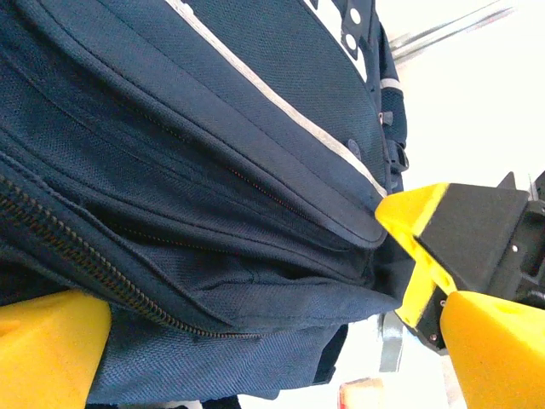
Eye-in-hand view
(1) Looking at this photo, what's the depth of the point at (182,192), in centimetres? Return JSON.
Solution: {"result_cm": 10.9}
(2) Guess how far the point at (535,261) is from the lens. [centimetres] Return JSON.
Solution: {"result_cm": 15.2}
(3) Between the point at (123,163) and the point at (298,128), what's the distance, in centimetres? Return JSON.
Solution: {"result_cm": 9.1}
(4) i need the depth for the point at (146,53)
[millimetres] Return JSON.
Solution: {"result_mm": 103}
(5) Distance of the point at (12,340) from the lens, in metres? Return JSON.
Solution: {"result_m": 0.064}
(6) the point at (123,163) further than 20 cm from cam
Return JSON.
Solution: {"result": false}
